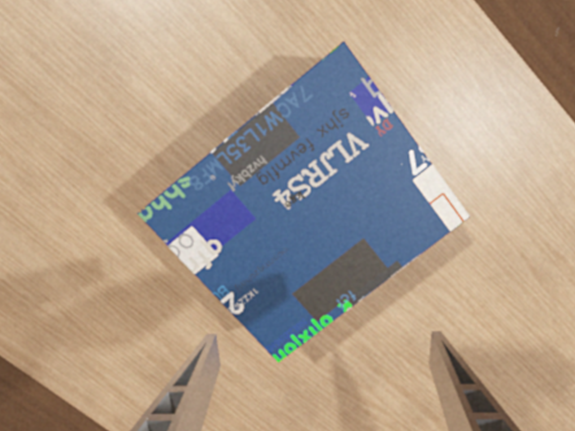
Q: quick q: the box near column 306, row 205 under 10 centimetres from the cam?
a: No b: Yes
A: a
Q: Depth reading at point column 120, row 207?
a: 30 centimetres b: 55 centimetres c: 16 centimetres d: 9 centimetres
A: a
Q: Along the viewing direction, how far away is point column 526, row 377?
a: 59 centimetres b: 103 centimetres c: 182 centimetres d: 33 centimetres
A: d
Q: Say the depth of point column 159, row 260.
a: 14 centimetres b: 31 centimetres c: 6 centimetres d: 67 centimetres
A: b
